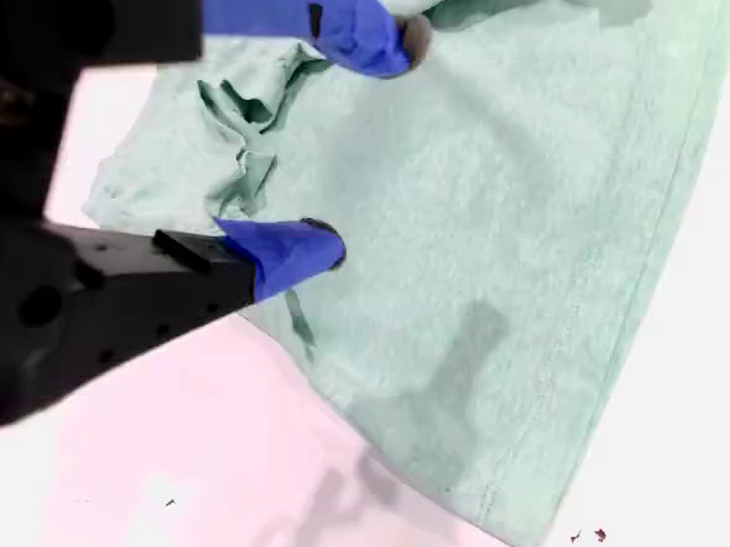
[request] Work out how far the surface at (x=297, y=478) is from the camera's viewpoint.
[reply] Looks like 205mm.
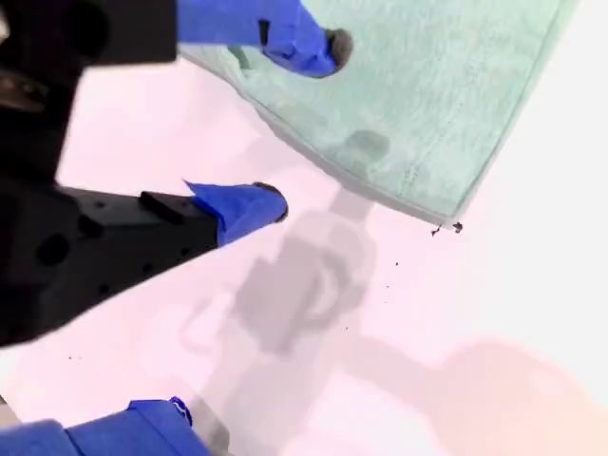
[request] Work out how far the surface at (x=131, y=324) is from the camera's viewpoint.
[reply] Looks like 224mm.
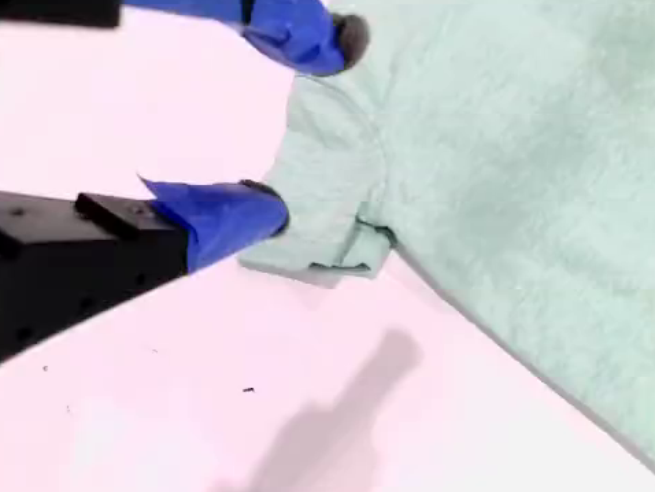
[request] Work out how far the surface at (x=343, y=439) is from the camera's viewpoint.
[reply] Looks like 198mm.
